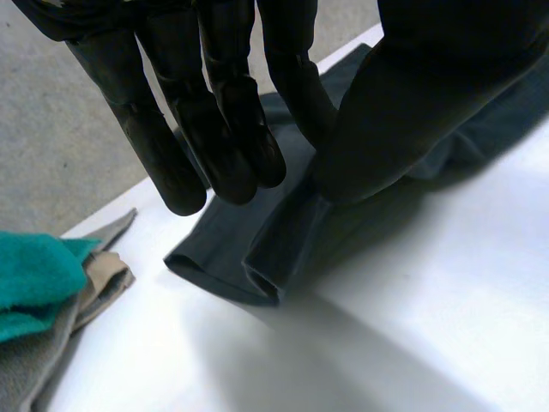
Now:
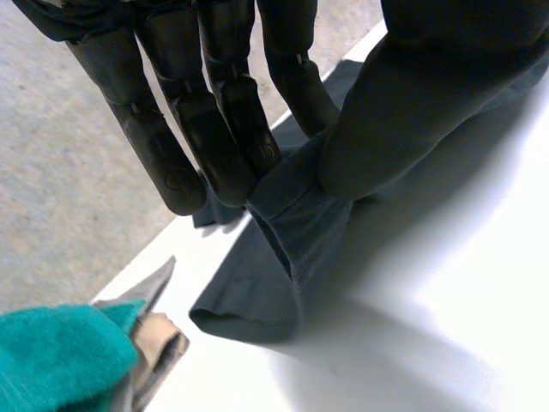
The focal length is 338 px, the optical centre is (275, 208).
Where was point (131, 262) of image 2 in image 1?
[94, 212]
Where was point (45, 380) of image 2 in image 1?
[3, 284]
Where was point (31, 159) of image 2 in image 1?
[8, 96]
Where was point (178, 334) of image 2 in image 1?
[126, 270]
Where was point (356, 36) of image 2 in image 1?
[344, 38]
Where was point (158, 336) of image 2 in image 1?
[107, 268]
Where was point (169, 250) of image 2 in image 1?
[132, 205]
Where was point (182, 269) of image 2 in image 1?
[142, 221]
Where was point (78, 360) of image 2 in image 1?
[34, 274]
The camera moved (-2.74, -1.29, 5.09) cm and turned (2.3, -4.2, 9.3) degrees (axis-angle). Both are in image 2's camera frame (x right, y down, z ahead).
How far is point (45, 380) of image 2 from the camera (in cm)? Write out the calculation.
In image 1: (3, 284)
Lens distortion: small
Corrected for the turn = (3, 284) rotated by (-2.3, 4.2, -9.3) degrees = (55, 333)
Parallax in y = 333 − 380 = -47 px
Pixels from centre = 333 − 208 = 125 px
Depth = (focal length × move down − pixels from centre × move ahead) ÷ parallax = (338 × (-1.29) − 125 × 5.09) ÷ (-47) = (-436.02 − 636.25) ÷ (-47) = -1072.27 ÷ (-47) = 22.8 cm
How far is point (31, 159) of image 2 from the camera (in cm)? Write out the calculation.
In image 1: (8, 96)
Lens distortion: small
Corrected for the turn = (8, 96) rotated by (-2.3, 4.2, -9.3) degrees = (36, 156)
Parallax in x = 36 − 31 = 5 px, too small to triangulate
Depth ≈ 53.4 cm
